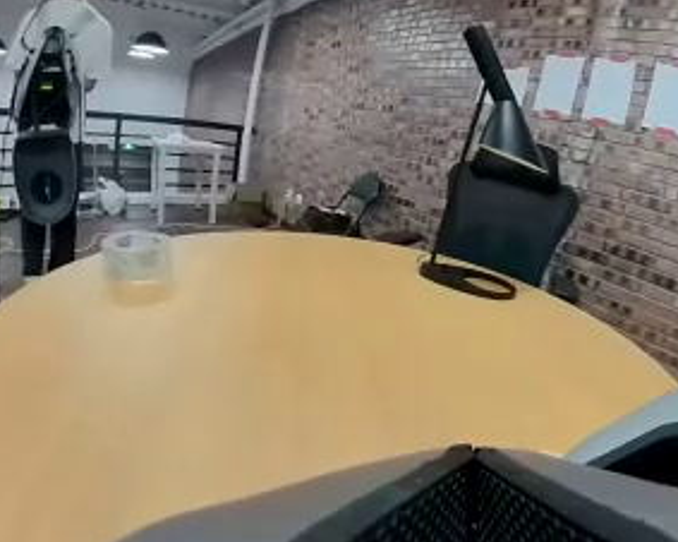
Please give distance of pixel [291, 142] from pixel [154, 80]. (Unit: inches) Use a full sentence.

Between pixel [291, 142] and pixel [154, 80], the distance is 119.0 in.

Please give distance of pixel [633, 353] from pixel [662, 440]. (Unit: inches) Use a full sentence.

Between pixel [633, 353] and pixel [662, 440], the distance is 21.0 in.

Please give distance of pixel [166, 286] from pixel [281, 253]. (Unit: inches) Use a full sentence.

Between pixel [166, 286] and pixel [281, 253], the distance is 10.9 in.

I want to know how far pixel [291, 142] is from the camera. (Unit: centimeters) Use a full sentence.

Measured from the camera, pixel [291, 142] is 384.3 cm away.

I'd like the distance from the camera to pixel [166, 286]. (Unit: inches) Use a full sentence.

Seen from the camera, pixel [166, 286] lies at a depth of 22.7 in.

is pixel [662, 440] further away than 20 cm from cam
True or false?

False.

